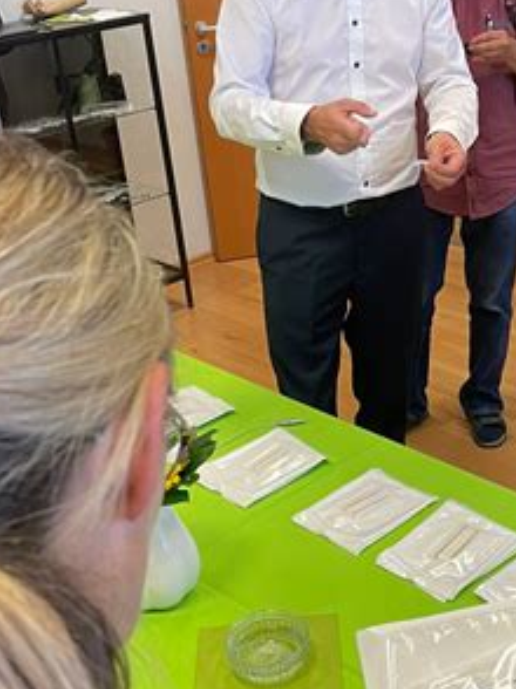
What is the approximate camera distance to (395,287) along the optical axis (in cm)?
250

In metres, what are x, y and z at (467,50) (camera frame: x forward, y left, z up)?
(2.85, -0.60, 0.85)

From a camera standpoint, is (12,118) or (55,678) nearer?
(55,678)

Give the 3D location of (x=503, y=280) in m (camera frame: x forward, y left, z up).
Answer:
(3.01, -0.74, 0.20)

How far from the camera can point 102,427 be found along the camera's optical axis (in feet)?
1.88

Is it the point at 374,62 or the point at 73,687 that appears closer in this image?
the point at 73,687

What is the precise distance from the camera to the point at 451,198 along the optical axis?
2.93 meters

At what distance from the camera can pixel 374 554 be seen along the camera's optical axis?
1477 millimetres

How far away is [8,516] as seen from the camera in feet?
1.75

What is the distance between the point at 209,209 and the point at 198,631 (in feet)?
11.5

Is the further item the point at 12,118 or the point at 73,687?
the point at 12,118

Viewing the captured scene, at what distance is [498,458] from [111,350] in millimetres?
2540

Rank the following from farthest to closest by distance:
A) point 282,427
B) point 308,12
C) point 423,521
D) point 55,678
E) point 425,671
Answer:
1. point 308,12
2. point 282,427
3. point 423,521
4. point 425,671
5. point 55,678

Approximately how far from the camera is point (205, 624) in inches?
55.6

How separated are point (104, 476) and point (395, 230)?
6.33ft

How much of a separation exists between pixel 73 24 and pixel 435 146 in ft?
6.51

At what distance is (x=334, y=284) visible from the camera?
8.00 ft

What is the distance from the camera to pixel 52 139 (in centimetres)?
406

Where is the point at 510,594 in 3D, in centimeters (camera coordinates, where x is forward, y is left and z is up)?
(135, -34, -34)

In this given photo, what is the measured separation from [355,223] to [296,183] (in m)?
0.17

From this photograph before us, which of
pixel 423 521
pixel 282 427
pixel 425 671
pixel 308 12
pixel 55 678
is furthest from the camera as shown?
pixel 308 12

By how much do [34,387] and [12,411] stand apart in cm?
2

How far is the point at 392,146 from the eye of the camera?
2.38 metres
